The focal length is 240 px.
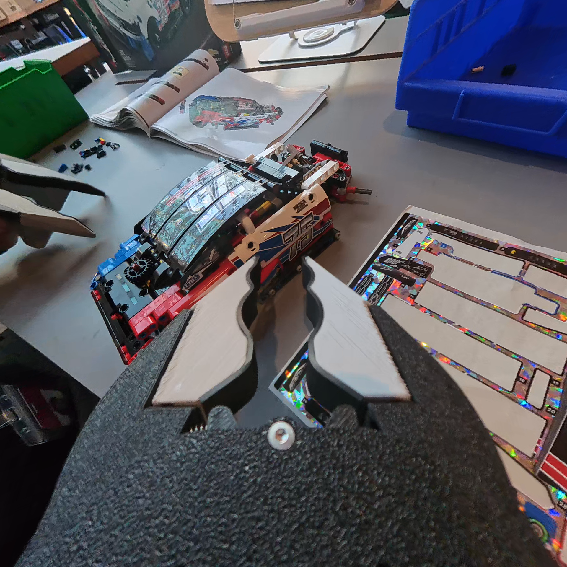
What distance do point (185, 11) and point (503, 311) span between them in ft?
2.484

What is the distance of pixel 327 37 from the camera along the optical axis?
462 millimetres

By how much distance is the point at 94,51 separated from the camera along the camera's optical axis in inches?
28.64

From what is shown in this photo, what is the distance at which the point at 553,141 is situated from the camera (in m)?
0.198

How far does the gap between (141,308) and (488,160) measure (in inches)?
12.99

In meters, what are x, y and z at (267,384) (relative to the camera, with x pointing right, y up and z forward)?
(-0.011, -0.072, 0.170)

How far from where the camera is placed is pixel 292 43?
49.9 cm

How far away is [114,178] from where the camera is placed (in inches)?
15.03

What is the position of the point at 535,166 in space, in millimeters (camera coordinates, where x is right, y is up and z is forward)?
(225, 104, 212)

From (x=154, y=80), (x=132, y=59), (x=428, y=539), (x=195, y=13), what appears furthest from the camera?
(x=132, y=59)

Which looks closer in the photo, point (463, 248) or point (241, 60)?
point (463, 248)

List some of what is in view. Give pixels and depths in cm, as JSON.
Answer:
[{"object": "open instruction booklet", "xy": [233, 116], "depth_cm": 38.6}, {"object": "partly built lego race car", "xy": [233, 233], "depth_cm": 18.7}, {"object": "green bin", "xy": [33, 104], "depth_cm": 49.0}, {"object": "blue bin", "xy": [490, 73], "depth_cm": 29.2}, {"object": "grey table", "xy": [414, 172], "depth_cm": 24.2}, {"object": "used sticker sheet", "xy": [478, 306], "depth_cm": 16.4}]

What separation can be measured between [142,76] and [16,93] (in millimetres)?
296

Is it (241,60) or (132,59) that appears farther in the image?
(132,59)

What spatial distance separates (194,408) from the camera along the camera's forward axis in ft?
0.200

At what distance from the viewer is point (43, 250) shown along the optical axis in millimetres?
323

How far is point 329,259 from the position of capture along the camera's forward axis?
0.697 feet

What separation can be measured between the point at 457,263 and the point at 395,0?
40.8 cm
